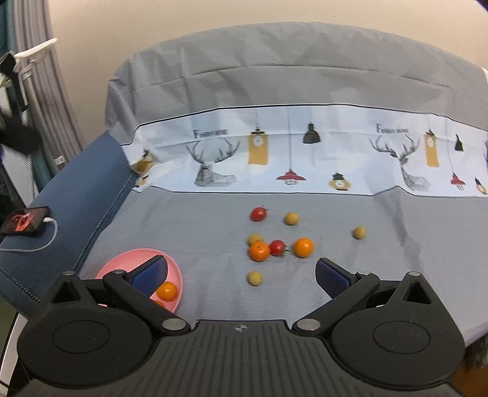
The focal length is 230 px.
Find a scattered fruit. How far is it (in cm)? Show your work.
Position in the image: (260, 251)
Edge pixels: (251, 244), (266, 258)
Size in the image = √((266 − 251)² + (258 − 244)²) = 21 px
Real size ≈ 3.9 cm
Distance from the camera = focal length × real size ÷ size in the image = 230 × 3.9 ÷ 21 = 42.7 cm
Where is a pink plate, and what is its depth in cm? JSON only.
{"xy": [127, 261], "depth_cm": 43.4}
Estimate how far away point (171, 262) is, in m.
0.418
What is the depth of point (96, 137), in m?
0.952
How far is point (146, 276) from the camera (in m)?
0.105
